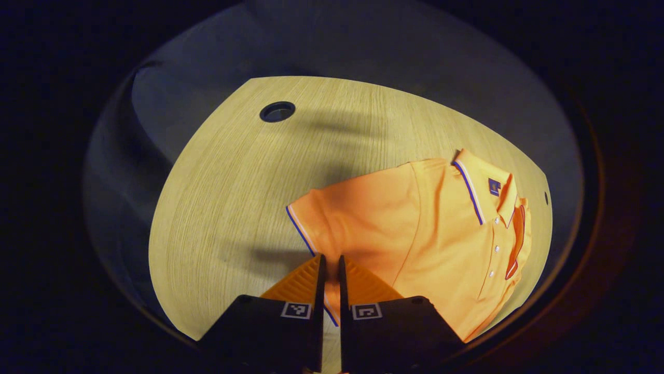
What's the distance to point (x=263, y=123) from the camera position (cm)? around 20.8 centimeters
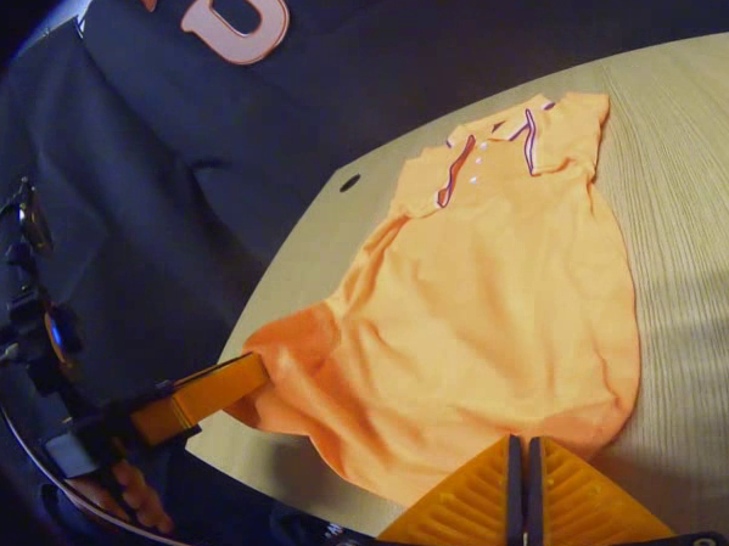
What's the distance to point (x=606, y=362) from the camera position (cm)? around 17.9 centimeters
